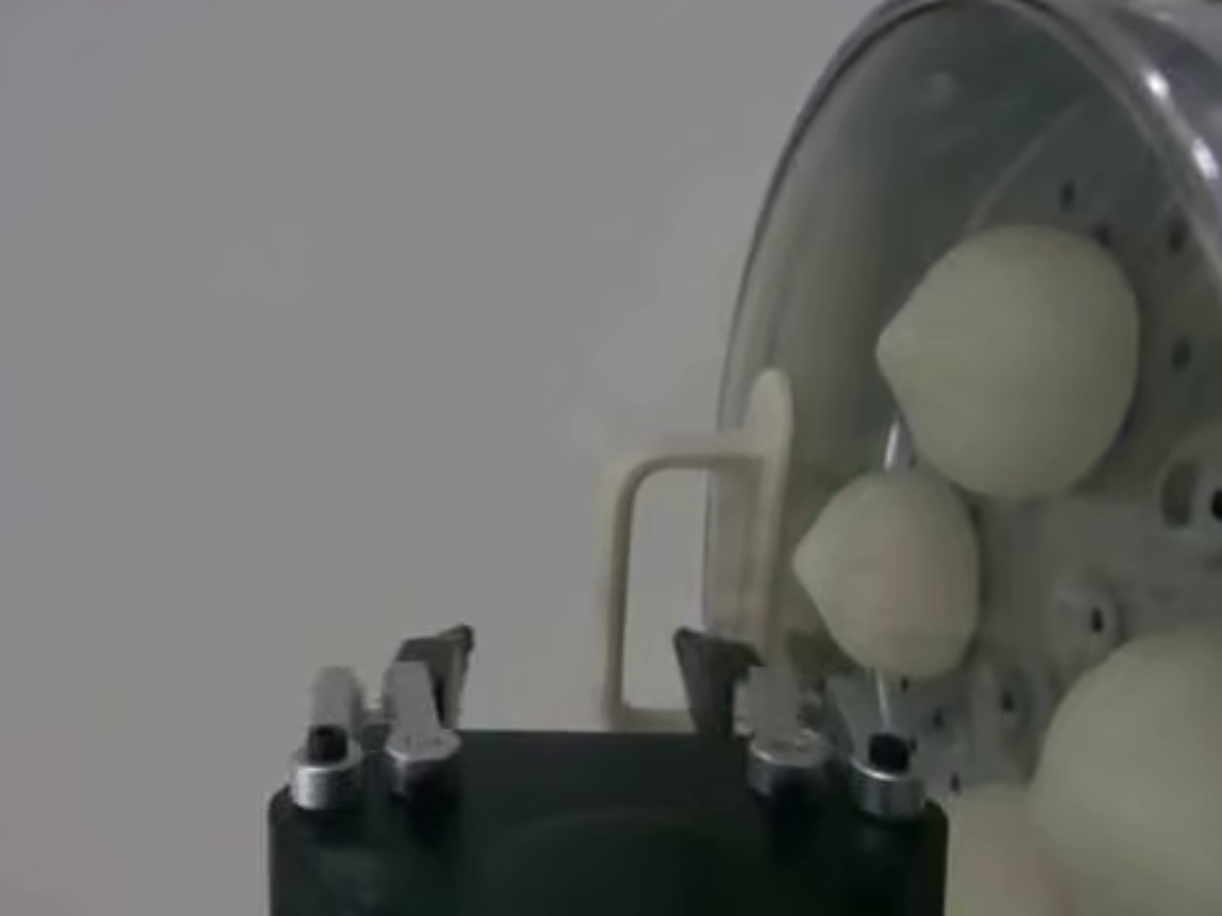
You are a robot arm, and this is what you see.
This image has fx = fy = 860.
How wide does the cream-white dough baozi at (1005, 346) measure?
0.063 m
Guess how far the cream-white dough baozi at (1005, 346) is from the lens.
0.216 m
